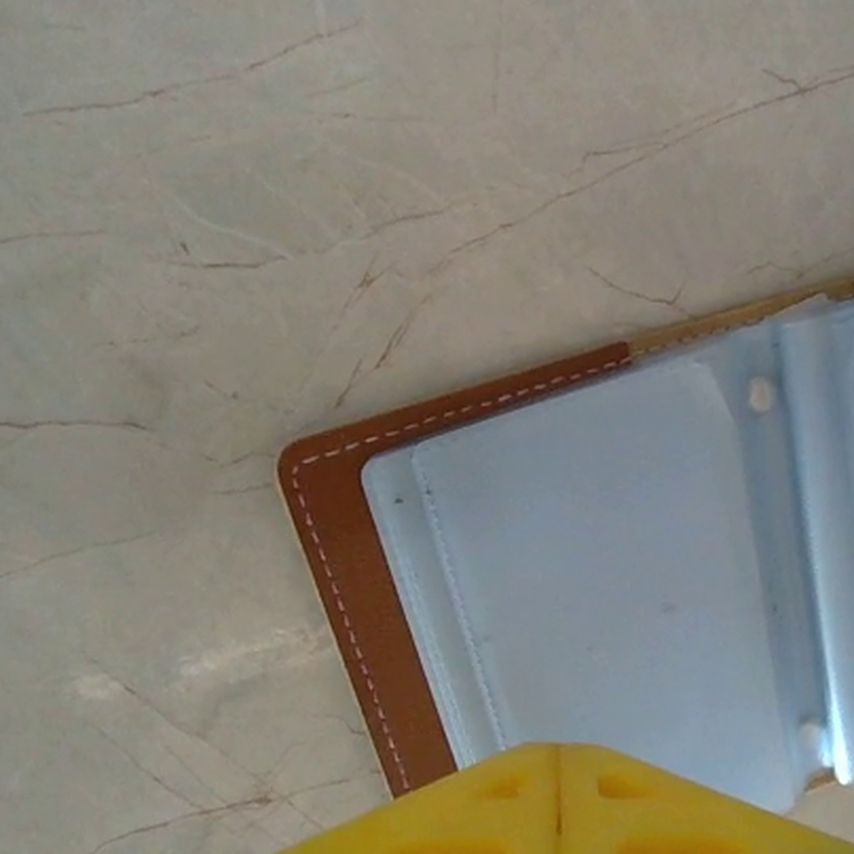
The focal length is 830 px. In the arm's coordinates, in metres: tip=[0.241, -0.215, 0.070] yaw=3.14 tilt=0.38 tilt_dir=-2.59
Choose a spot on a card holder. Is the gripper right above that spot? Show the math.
Card holder: pixel (736, 544)
Spot straight below the gripper: (470, 628)
Gap right in the image: about 0.046 m
Gap up in the image: about 0.009 m
Image right, in the arm's axes = (cos(yaw), sin(yaw)) = (cos(3.14), sin(3.14)) = (-1.000, 0.002)
Image up, in the arm's axes = (-sin(yaw), cos(yaw)) = (-0.002, -1.000)
Move = gap right * image right + gap up * image up = 0.046 * (-1.000, 0.002) + 0.009 * (-0.002, -1.000) = (-0.046, -0.009) m
Goal = tip + move = (0.241, -0.215) + (-0.046, -0.009) = (0.195, -0.224) m
Length of the move = sqrt((-0.046)^2 + (-0.009)^2) = 0.047 m
Lined up (within 0.02 m)? 0.047 >= 0.02, so no
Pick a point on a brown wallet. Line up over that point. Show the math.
Brown wallet: pixel (322, 466)
Spot straight below the gripper: (470, 628)
Gap right in the image: about -0.021 m
Gap up in the image: about 0.027 m
Image right, in the arm's axes = (cos(yaw), sin(yaw)) = (cos(3.14), sin(3.14)) = (-1.000, 0.002)
Image up, in the arm's axes = (-sin(yaw), cos(yaw)) = (-0.002, -1.000)
Move = gap right * image right + gap up * image up = -0.021 * (-1.000, 0.002) + 0.027 * (-0.002, -1.000) = (0.021, -0.027) m
Goal = tip + move = (0.241, -0.215) + (0.021, -0.027) = (0.262, -0.242) m
Length of the move = sqrt(0.021^2 + (-0.027)^2) = 0.034 m
Lined up to begin with (within 0.02 m)? 0.034 >= 0.02, so no
